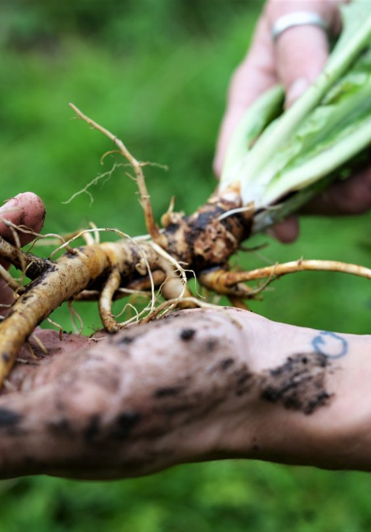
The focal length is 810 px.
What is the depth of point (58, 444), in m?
0.185
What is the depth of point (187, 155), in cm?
45.5
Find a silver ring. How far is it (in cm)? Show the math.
Pixel: (297, 22)
Edges: (272, 27), (321, 18)
Span in the image = √((321 − 272)² + (27 − 18)²) = 50 px
Actual span ≈ 2.0 cm
Distance = focal length × actual span ÷ span in the image = 810 × 2.0 ÷ 50 = 32.4 cm
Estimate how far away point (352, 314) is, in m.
0.360
